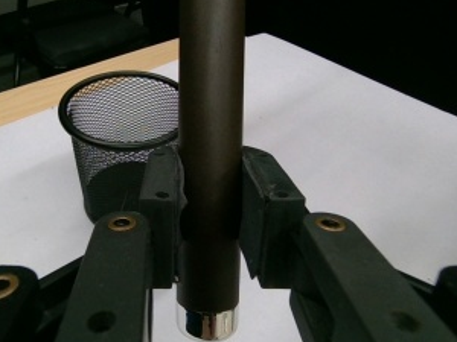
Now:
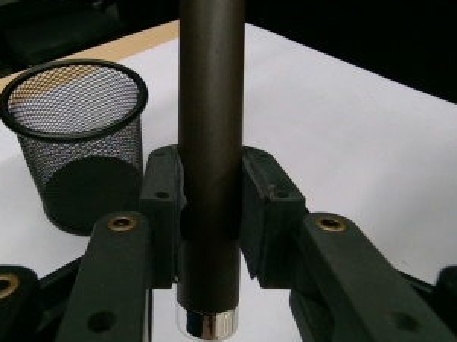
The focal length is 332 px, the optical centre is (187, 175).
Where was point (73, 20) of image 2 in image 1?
[99, 24]
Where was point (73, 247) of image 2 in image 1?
hidden
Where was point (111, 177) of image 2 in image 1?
hidden
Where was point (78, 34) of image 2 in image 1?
[103, 37]
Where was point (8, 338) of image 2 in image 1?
on the gripper
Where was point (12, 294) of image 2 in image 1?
on the gripper
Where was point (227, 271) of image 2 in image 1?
on the gripper
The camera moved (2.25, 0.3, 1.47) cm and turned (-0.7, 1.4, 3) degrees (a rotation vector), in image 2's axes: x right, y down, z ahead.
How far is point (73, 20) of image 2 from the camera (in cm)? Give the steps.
Match in image 1: (99, 24)
Lens distortion: small
With the camera's turn undone = (99, 24) rotated by (0.7, -1.4, -3) degrees = (82, 23)
Shift in x = 82 - 73 = 9 px, too small to triangulate
Estimated depth ≈ 102.2 cm
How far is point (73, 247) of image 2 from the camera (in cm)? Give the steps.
Match in image 1: hidden, so can't triangulate
Estimated depth ≈ 24.2 cm
